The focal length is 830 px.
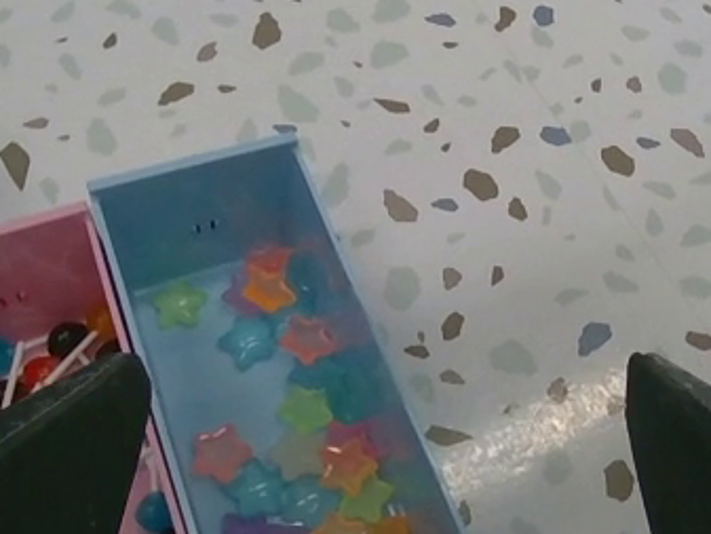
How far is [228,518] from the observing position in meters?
0.302

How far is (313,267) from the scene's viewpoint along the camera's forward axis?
32.4cm

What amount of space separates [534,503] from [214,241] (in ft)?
0.531

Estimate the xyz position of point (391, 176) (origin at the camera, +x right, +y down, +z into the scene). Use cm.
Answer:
(1.7, -4.3, 38.4)

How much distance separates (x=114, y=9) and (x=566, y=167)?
243 millimetres

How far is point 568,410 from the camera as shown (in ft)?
1.089

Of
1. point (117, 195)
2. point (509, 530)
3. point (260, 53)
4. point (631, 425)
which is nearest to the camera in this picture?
point (631, 425)

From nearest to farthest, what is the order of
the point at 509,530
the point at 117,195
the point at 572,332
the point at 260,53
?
the point at 117,195 < the point at 509,530 < the point at 572,332 < the point at 260,53

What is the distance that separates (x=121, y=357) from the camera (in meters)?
0.142

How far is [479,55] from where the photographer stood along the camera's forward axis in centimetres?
42.0

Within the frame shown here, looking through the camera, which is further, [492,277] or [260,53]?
[260,53]

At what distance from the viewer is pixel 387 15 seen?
43.1 centimetres

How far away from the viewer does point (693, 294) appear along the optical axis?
35.8 centimetres

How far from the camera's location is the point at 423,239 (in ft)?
1.207

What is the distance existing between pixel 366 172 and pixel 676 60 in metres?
0.184

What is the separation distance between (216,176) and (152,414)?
91 millimetres

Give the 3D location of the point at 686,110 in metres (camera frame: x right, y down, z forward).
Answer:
(0.171, -0.081, 0.408)

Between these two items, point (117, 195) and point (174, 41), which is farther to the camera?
point (174, 41)

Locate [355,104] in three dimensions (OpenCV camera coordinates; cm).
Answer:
(0.0, -8.0, 40.3)

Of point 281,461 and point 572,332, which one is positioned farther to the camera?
point 572,332

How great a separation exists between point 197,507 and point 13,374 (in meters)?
0.086

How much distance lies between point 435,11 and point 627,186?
0.462 ft

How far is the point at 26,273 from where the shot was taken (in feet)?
0.983
